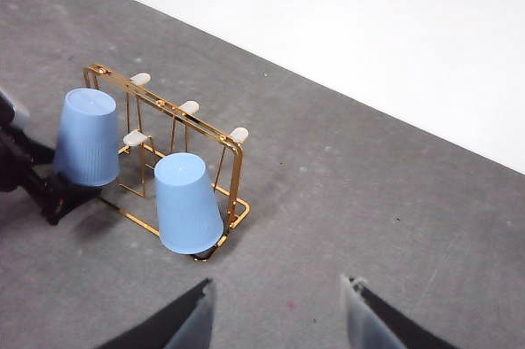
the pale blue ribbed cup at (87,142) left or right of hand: left
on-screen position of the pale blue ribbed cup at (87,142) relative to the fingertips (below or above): above
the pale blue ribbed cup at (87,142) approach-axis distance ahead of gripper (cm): 34.2
